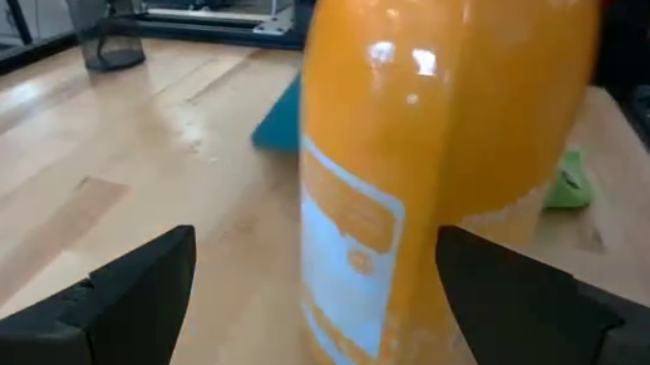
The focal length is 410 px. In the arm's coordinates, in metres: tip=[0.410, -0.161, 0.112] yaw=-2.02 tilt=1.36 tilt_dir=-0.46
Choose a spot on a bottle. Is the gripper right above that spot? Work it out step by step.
Bottle: pixel (441, 131)
Spot straight below the gripper: below the picture
Gap right in the picture ≈ 0.028 m
Gap up in the picture ≈ 0.008 m
Picture right, in the arm's axes = (cos(yaw), sin(yaw)) = (cos(-2.02), sin(-2.02)) = (-0.434, -0.901)
Picture up, in the arm's axes = (-sin(yaw), cos(yaw)) = (0.901, -0.434)
Move = gap right × picture right + gap up × picture up = 0.028 × (-0.434, -0.901) + 0.008 × (0.901, -0.434) = (-0.005, -0.029) m
Target = tip + move = (0.410, -0.161) + (-0.005, -0.029) = (0.405, -0.190) m
Distance to move = √((-0.005)² + (-0.029)²) = 0.029 m
Lined up (within 0.02 m)? 0.029 ≥ 0.02, so no
